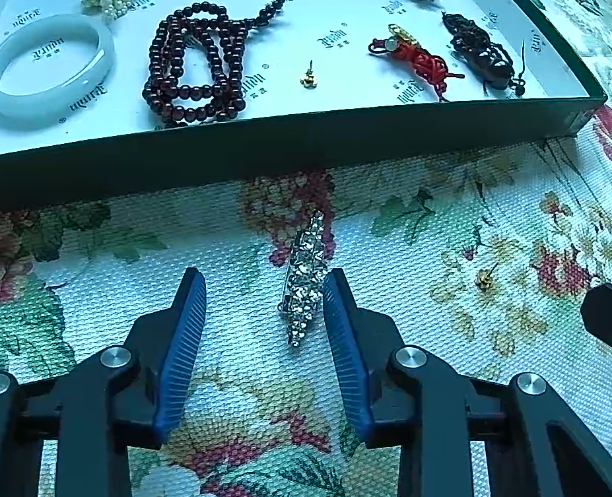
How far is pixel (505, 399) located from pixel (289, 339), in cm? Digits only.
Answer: 7.1
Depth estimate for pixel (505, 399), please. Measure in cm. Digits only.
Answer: 7.6
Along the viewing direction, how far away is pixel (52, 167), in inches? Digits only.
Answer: 4.3
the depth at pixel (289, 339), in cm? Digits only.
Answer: 12.9
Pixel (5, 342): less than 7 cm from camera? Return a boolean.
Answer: False
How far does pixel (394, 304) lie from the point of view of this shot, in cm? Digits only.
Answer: 14.0
